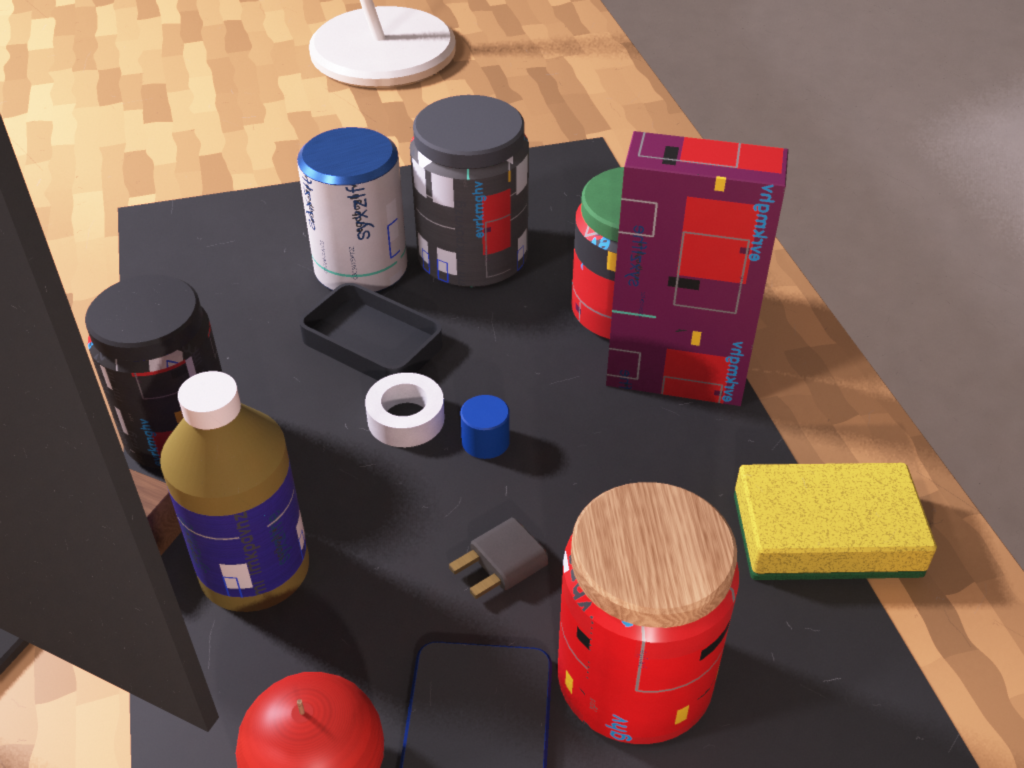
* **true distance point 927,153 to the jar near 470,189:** 204.8 cm
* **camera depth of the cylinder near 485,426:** 73.1 cm
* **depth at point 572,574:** 55.2 cm
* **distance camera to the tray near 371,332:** 83.7 cm
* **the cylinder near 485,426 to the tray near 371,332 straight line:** 15.3 cm
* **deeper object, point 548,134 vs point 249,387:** point 548,134
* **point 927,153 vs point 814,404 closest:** point 814,404
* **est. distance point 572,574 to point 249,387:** 34.2 cm
